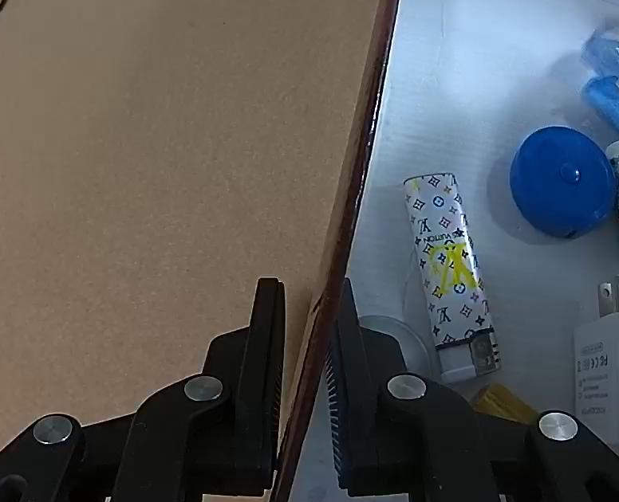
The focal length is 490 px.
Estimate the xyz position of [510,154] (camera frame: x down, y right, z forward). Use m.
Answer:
(-0.041, 0.091, 0.204)

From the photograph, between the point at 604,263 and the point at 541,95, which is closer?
the point at 604,263

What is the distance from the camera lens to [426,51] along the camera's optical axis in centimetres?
22.3

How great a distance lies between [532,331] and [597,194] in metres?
0.064

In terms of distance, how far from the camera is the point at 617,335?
0.476ft

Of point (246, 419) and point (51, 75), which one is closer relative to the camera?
point (246, 419)

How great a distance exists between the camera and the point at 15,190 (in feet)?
0.684

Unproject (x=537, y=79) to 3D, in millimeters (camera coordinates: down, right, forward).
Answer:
(-83, 116, 217)

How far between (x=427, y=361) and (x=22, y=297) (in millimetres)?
170

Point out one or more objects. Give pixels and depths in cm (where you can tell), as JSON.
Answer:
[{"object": "blue round case", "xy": [562, 181], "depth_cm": 18.4}, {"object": "cork mat", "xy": [58, 155], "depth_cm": 21.3}, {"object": "box wall", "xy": [347, 209]}, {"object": "patterned lighter", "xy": [447, 267], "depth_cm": 17.8}, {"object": "white charger", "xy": [617, 374], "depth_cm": 14.1}]

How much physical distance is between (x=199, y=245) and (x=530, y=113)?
16.4 centimetres

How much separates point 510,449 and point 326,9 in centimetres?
23.2

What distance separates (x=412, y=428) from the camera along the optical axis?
7.8 centimetres

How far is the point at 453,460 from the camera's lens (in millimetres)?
68

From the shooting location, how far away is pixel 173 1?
0.244 meters

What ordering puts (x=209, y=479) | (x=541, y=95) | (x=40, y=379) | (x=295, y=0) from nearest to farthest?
(x=209, y=479), (x=40, y=379), (x=541, y=95), (x=295, y=0)

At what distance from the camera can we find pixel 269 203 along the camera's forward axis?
202 millimetres

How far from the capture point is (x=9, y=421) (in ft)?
0.569
